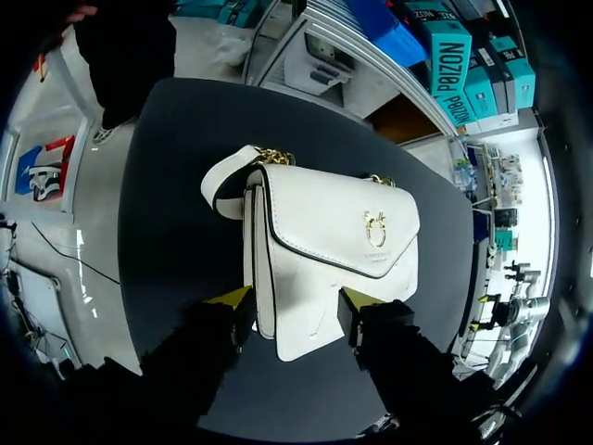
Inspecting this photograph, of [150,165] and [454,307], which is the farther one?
[454,307]

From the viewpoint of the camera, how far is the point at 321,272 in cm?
12.5

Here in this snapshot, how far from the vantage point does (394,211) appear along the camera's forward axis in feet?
0.573

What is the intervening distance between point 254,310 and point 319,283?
1.77 inches

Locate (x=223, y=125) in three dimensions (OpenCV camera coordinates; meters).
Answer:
(-0.068, -0.089, 0.160)

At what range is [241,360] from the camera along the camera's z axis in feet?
0.504

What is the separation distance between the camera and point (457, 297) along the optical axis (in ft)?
1.666

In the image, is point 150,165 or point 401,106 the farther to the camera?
point 401,106

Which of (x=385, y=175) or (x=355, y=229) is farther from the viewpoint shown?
(x=385, y=175)

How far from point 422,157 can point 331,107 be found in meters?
1.758

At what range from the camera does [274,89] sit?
3.032ft

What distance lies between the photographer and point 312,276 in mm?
121

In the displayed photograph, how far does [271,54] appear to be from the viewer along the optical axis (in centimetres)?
43.8

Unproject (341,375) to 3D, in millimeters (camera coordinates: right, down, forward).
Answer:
(66, 226, 215)

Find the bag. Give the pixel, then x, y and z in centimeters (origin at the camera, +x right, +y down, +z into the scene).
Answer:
(324,233), at (1.9, 0.8, 12.6)

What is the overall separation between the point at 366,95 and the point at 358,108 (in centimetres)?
13.5

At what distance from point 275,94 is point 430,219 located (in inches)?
15.01

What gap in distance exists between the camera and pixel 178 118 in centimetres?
13.8
